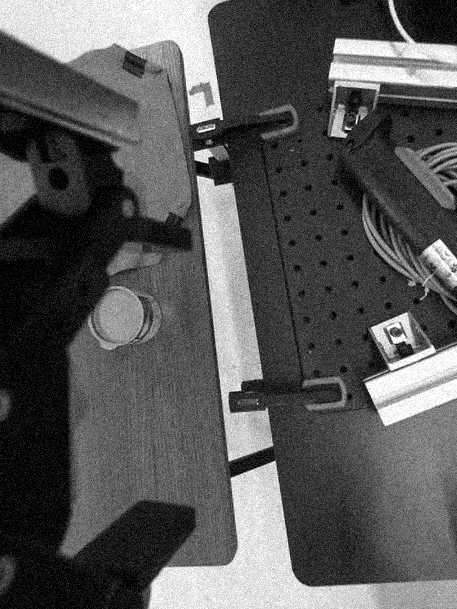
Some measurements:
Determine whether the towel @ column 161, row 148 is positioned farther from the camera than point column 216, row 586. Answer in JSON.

{"answer": false}

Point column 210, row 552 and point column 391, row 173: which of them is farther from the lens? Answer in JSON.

{"answer": "point column 210, row 552"}

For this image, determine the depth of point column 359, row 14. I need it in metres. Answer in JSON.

{"answer_m": 0.473}

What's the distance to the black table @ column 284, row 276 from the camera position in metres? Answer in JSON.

{"answer_m": 0.459}

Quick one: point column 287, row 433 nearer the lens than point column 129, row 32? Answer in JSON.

{"answer": true}

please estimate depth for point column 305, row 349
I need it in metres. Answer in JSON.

{"answer_m": 0.448}

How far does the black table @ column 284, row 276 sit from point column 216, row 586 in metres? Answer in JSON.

{"answer_m": 1.013}

